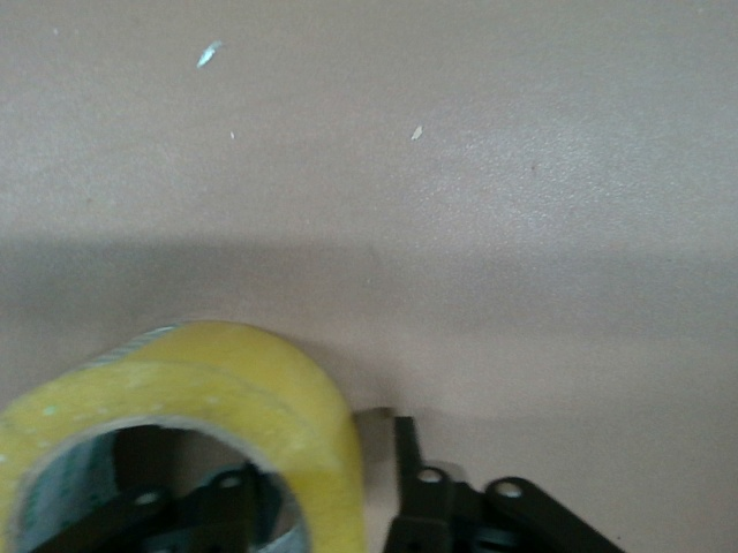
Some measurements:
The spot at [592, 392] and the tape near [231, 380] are 128 mm apart.
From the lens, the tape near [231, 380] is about 106 mm away.
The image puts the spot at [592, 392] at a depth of 162 mm.
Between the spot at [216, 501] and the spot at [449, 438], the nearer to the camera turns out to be the spot at [216, 501].
